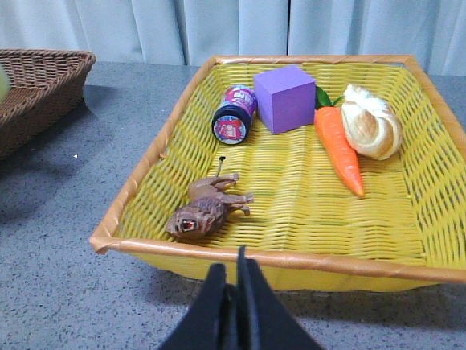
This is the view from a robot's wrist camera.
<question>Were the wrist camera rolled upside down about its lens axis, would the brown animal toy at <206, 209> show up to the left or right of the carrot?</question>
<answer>Right</answer>
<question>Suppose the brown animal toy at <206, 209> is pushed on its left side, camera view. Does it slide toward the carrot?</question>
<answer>Yes</answer>
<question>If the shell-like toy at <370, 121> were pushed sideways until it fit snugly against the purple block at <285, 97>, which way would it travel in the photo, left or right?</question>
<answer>Left</answer>
